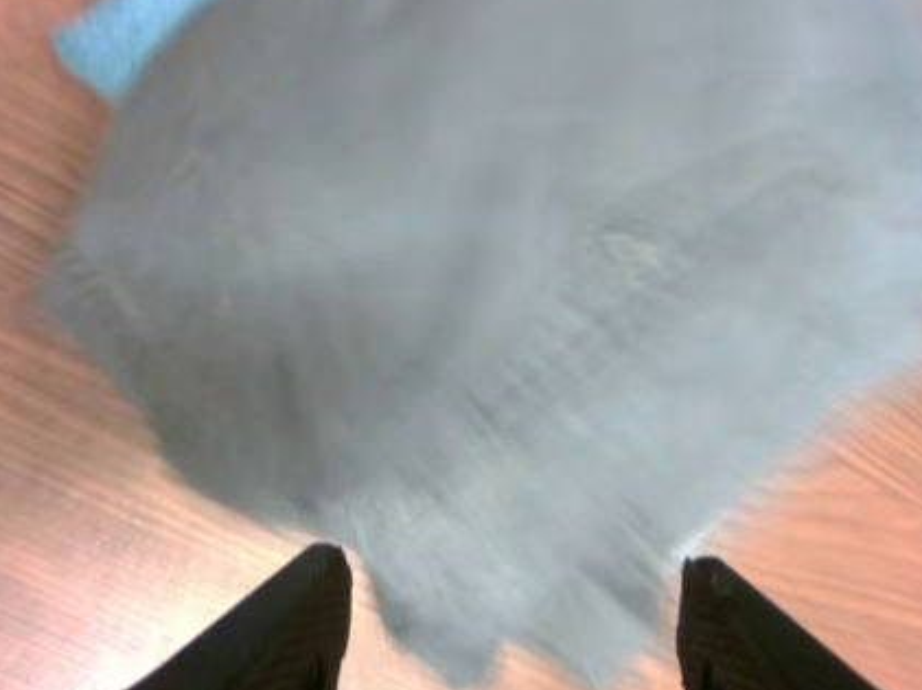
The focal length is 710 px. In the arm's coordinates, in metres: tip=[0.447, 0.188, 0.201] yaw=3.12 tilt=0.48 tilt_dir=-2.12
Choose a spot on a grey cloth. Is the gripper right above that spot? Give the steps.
Grey cloth: at (520, 233)
Going straight down, the gripper lands at: (389, 388)
Gap right in the picture ~ 0.055 m
Gap up in the picture ~ 0.066 m
Picture right, in the arm's axes = (cos(yaw), sin(yaw)) = (cos(3.12), sin(3.12)) = (-1.000, 0.022)
Picture up, in the arm's axes = (-sin(yaw), cos(yaw)) = (-0.022, -1.000)
Move = gap right * picture right + gap up * picture up = 0.055 * (-1.000, 0.022) + 0.066 * (-0.022, -1.000) = (-0.056, -0.065) m
Target = tip + move = (0.447, 0.188) + (-0.056, -0.065) = (0.391, 0.123) m
Length of the move = sqrt((-0.056)**2 + (-0.065)**2) = 0.086 m
Lined up (within 0.02 m)? 0.086 >= 0.02, so no
